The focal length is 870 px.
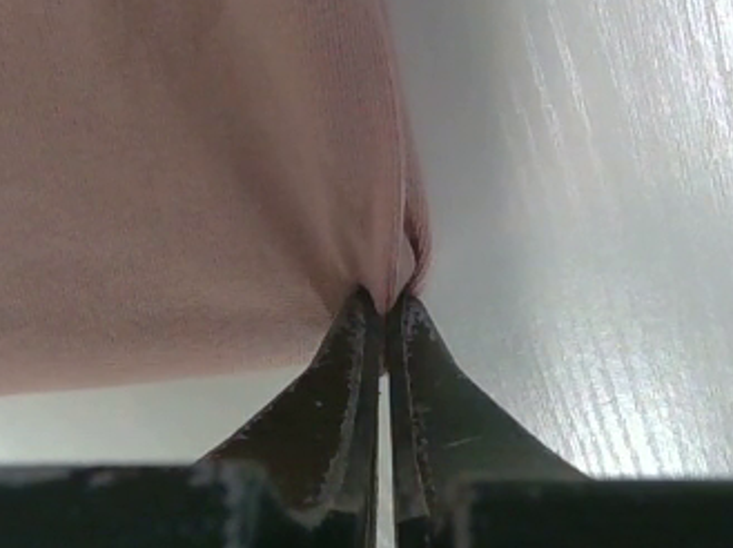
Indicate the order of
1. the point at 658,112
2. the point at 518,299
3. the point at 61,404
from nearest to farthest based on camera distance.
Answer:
the point at 658,112 → the point at 518,299 → the point at 61,404

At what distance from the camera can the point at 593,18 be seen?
13.0cm

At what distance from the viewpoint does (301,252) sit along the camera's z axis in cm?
15.3

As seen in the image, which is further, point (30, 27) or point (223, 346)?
point (223, 346)

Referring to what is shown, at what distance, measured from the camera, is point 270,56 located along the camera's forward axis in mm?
135

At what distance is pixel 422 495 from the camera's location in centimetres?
7.3

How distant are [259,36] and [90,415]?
9.6 cm

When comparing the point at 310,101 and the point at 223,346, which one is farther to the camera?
the point at 223,346

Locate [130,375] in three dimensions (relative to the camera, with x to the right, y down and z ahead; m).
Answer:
(-0.046, 0.019, 0.174)

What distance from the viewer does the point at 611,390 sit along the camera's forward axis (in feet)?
0.55

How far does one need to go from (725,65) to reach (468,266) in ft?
0.18

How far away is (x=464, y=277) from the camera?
158 millimetres

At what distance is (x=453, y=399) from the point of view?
0.10m

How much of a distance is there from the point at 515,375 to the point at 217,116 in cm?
7.4

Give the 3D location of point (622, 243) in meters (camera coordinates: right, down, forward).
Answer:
(0.044, -0.005, 0.149)

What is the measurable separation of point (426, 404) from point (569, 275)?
0.07m

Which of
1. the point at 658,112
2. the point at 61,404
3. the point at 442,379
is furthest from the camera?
the point at 61,404

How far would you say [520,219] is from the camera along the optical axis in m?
0.15

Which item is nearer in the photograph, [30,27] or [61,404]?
[30,27]

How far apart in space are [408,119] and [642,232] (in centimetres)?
4.5

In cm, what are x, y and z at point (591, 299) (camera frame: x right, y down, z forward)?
(4.0, 0.4, 15.6)

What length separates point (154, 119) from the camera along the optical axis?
0.474ft

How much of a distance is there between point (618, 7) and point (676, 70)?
0.045 feet
